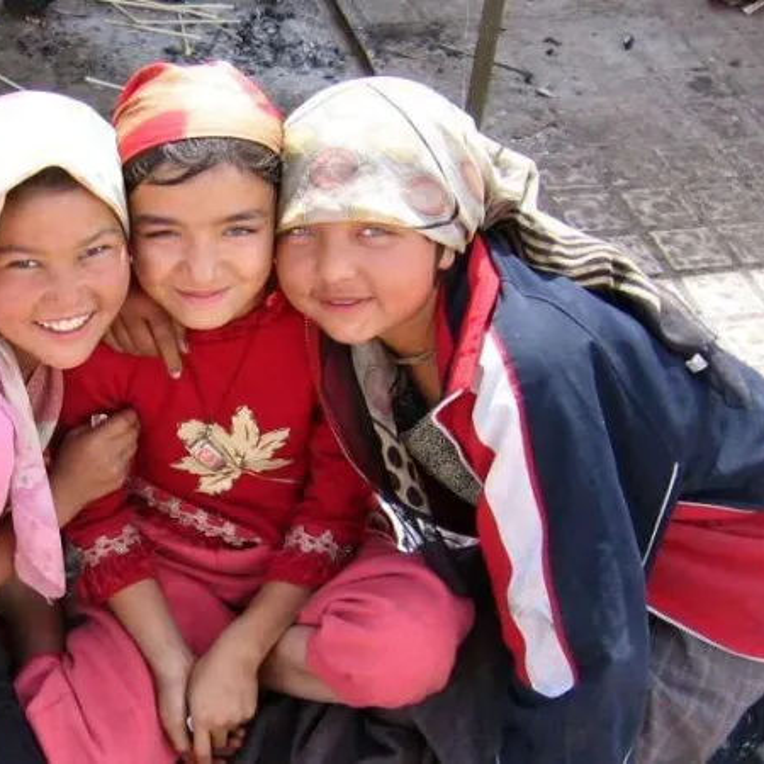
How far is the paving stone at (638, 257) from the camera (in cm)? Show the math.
Edges: (614, 235), (663, 274)
Actual size: about 17.7 cm
Size in the image = sqrt((663 - 614)^2 + (274 - 235)^2) = 63 px
Focal length: about 1400 px
Depth = focal length * actual size / size in the image = 1400 * 17.7 / 63 = 393.3 cm
